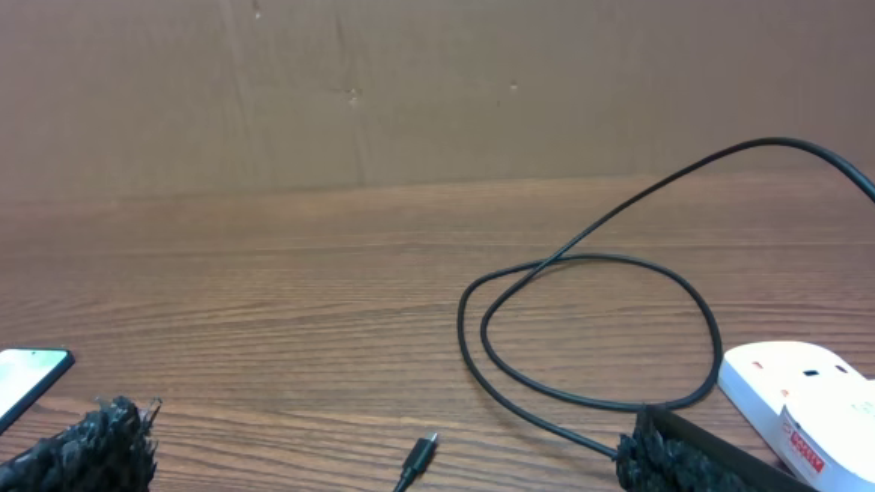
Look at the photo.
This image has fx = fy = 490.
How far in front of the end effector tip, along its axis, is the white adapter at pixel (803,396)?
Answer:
12.7 cm
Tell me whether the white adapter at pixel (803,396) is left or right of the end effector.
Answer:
Right
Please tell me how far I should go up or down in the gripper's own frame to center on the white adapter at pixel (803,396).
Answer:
Down 10.3 cm
